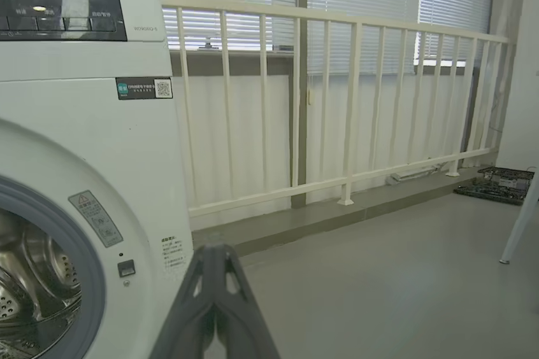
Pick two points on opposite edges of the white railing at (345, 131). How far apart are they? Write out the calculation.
True size ≈ 91.9 cm
Edge pixels: (336, 12), (351, 203)
Size in pixels = √((351 − 336)² + (203 − 12)²) = 192 px
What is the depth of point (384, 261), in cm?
124.1
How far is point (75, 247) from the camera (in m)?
0.374
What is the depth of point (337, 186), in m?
1.617
